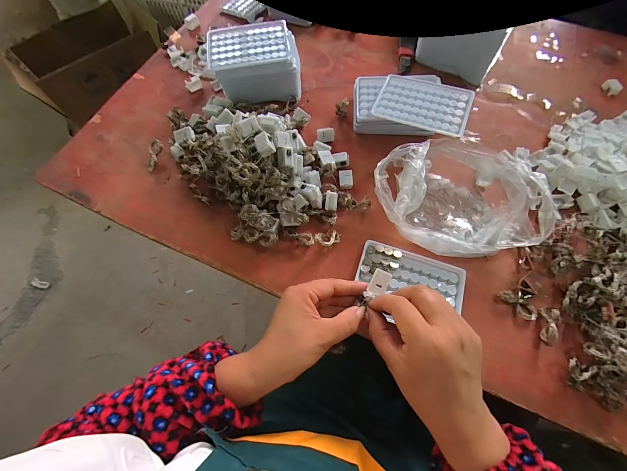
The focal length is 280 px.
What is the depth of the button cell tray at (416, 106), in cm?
41.1
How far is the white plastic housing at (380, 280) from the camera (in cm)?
29.6
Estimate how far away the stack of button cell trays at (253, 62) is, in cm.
47.4
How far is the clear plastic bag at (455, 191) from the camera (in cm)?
37.8
